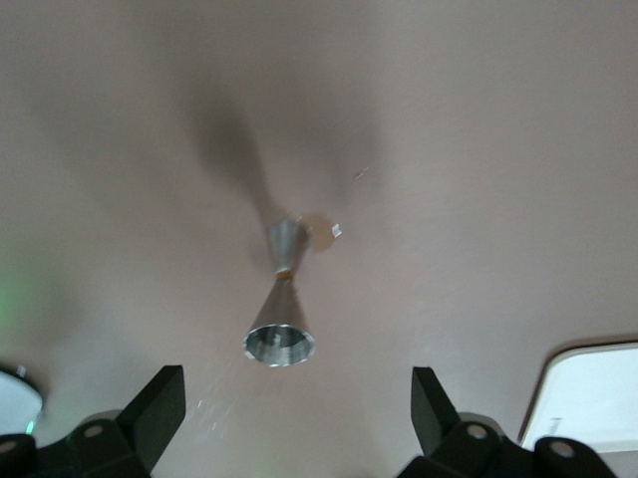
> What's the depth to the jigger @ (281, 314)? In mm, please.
256
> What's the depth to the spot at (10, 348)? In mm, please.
456
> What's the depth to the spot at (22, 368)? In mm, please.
484
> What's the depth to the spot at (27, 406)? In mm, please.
502
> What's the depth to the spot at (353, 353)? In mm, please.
462
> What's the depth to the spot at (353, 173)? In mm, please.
301
